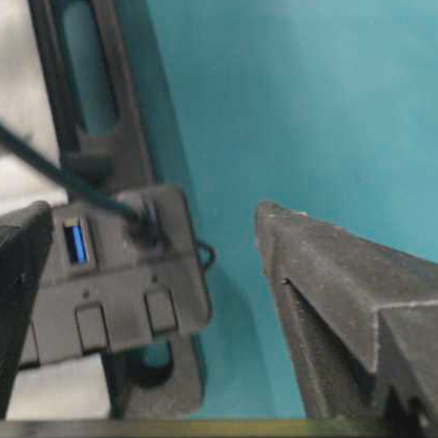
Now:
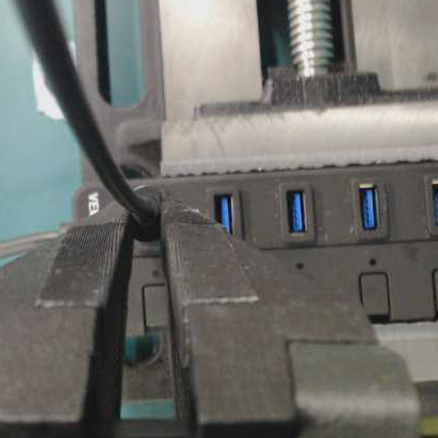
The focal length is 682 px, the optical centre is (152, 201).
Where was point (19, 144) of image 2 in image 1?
out of view
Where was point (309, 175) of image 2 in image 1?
out of view
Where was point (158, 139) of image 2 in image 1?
out of view
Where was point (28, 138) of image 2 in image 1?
out of view
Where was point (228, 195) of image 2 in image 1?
out of view
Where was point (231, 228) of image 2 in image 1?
out of view
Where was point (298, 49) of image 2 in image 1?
out of view
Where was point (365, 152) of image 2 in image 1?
out of view
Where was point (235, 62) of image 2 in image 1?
out of view
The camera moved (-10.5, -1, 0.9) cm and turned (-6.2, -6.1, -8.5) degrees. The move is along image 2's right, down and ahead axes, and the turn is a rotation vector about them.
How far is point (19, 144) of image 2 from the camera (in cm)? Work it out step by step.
Match in image 1: out of view, so can't triangulate
Estimated depth ≈ 26.1 cm
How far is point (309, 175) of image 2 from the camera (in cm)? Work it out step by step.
Match in image 1: out of view, so can't triangulate
Estimated depth ≈ 19.9 cm
